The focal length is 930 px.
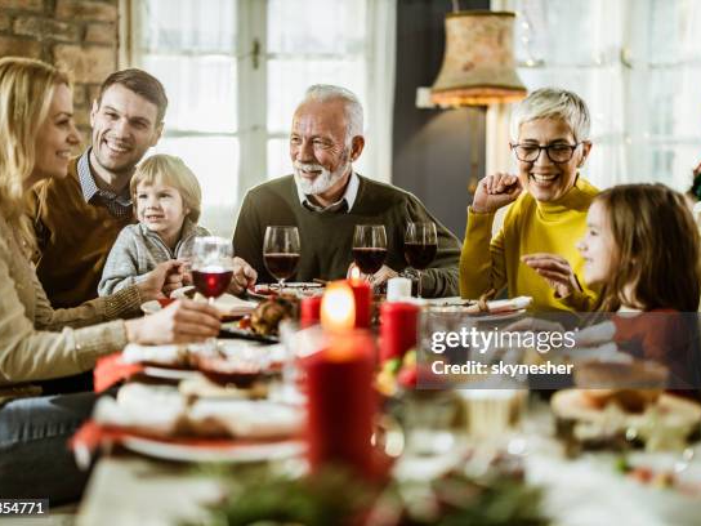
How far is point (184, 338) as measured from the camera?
61.8 inches

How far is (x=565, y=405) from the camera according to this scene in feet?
3.49

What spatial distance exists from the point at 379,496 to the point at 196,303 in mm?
860

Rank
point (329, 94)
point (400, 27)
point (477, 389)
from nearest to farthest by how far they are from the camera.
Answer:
point (477, 389), point (329, 94), point (400, 27)

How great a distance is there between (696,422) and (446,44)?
464 centimetres

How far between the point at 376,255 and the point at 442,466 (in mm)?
1298

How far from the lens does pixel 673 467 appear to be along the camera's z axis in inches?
38.2

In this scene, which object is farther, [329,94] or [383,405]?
[329,94]

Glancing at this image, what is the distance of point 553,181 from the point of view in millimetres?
2454

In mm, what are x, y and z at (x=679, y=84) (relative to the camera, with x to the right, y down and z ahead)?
(2030, -1100, 5746)

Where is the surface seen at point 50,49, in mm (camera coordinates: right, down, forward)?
(-1495, -1064, 4632)

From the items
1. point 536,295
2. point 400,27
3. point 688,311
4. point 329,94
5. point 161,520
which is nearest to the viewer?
point 161,520

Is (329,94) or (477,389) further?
(329,94)

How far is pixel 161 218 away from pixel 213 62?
3.01 metres

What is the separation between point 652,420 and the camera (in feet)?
3.39

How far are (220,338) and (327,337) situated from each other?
582 mm

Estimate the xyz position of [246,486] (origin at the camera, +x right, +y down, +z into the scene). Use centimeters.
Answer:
(-9, 18, 77)

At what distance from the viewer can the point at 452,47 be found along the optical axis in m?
5.10

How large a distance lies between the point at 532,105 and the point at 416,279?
0.56 meters

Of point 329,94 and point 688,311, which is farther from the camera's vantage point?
point 329,94

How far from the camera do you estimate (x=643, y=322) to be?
1608mm

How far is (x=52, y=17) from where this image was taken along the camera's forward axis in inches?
183

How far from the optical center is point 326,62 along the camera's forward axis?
5.53 meters
